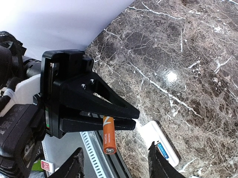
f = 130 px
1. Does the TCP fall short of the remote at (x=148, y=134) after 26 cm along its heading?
no
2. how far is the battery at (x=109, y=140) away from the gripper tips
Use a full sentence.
Right now, the battery at (x=109, y=140) is 13 mm from the gripper tips.
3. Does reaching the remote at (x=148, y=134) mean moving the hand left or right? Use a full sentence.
For alignment with the remote at (x=148, y=134), the direction of travel is right.
